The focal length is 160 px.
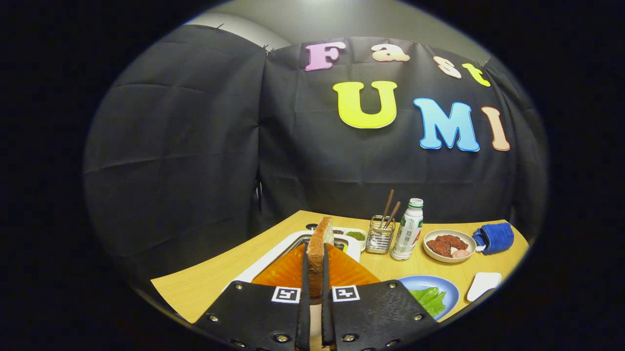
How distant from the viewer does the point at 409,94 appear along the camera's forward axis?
0.553 m

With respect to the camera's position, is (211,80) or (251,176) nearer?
(211,80)

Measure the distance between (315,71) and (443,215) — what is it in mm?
1100

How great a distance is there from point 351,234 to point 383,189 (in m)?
0.280

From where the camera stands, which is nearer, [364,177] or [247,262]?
[247,262]

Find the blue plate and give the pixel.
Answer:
[452, 287]

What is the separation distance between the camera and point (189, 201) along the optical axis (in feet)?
1.670

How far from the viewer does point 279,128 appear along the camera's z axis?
78.2 cm

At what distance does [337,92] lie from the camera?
0.671m

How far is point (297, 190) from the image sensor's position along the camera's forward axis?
80.4cm

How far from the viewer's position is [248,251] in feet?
1.310

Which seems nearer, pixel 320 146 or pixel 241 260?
pixel 241 260

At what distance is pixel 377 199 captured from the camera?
0.675m

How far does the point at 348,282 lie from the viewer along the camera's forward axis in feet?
0.242

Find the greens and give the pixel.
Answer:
[430, 300]

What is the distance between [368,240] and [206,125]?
81.0cm

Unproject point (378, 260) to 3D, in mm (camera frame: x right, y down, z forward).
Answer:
(175, 270, 360)

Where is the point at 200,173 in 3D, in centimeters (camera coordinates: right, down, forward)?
(-51.1, -2.1, 55.3)

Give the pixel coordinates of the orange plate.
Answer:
(288, 272)

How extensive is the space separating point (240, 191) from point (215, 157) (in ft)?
0.825
